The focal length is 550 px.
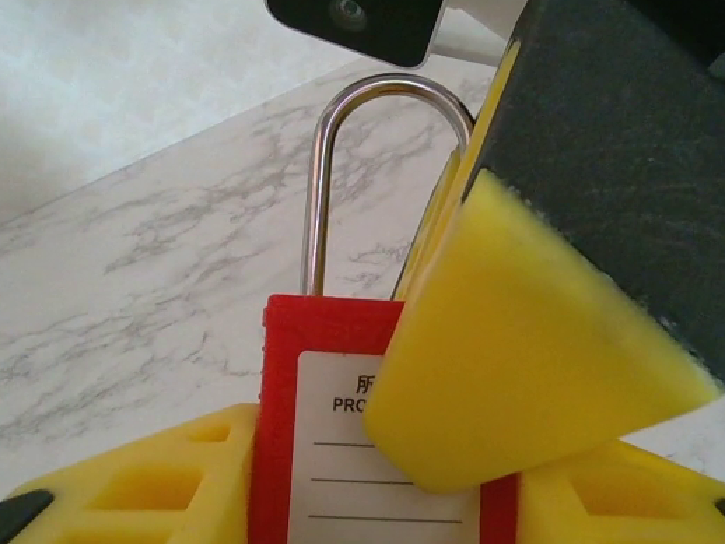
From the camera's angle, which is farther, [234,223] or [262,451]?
[234,223]

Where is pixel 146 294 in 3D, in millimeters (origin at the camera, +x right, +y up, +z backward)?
(-176, -18, -451)

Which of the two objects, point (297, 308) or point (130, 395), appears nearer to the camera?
point (297, 308)

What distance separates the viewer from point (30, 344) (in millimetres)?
420

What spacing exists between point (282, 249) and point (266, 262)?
20 mm

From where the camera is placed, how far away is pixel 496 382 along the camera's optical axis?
0.065 metres

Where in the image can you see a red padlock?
[282, 354]

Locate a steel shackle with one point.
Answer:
(317,186)

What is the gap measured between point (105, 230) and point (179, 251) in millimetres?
97

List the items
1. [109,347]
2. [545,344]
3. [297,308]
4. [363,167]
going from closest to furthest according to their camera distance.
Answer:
[545,344], [297,308], [109,347], [363,167]

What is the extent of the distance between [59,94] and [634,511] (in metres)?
0.628

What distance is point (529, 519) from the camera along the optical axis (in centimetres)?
5.9

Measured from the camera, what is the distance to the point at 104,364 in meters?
0.395

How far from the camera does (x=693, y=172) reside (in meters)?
0.060

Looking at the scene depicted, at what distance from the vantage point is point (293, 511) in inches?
2.90

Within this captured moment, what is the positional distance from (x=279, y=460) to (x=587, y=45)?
6.6cm

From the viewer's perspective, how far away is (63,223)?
1.810ft

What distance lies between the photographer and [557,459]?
72 mm

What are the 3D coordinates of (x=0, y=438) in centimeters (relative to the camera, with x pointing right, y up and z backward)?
(-23.3, -10.7, -35.6)
